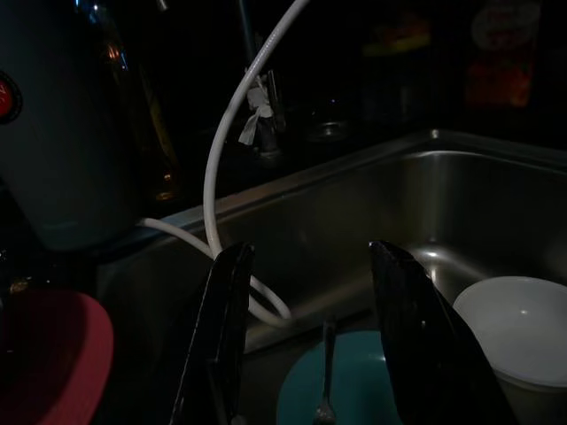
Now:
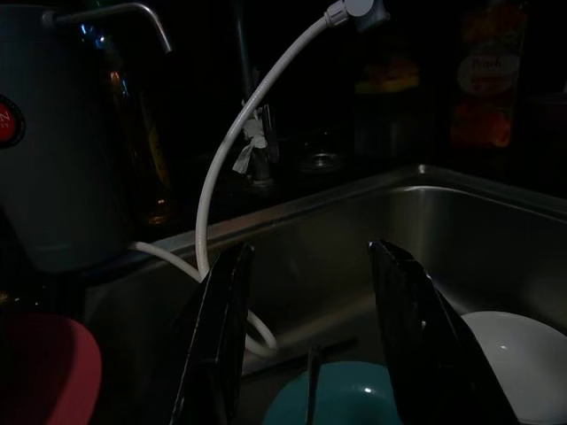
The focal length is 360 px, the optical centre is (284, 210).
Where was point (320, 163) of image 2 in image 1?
[328, 131]
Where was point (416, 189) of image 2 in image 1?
[430, 154]
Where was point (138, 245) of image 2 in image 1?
[147, 222]
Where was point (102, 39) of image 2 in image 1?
[95, 8]
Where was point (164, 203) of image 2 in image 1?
[170, 178]
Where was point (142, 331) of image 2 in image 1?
[155, 307]
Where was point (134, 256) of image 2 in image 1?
[143, 232]
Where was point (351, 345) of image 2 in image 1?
[366, 315]
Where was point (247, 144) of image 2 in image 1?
[252, 114]
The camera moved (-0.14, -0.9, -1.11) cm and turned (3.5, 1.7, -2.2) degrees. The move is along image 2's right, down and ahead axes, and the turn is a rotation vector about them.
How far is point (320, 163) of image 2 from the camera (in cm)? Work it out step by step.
Match in image 1: (328, 131)
Lens distortion: small
Corrected for the turn = (328, 131) rotated by (-3.5, -1.7, 2.2) degrees = (319, 155)
Shift in y = 155 - 163 = -8 px, too small to triangulate
Depth ~ 57.9 cm
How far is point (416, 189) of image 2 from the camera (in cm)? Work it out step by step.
Match in image 1: (430, 154)
Lens distortion: small
Corrected for the turn = (430, 154) rotated by (-3.5, -1.7, 2.2) degrees = (418, 182)
Shift in y = 182 - 189 = -7 px, too small to triangulate
Depth ~ 55.8 cm
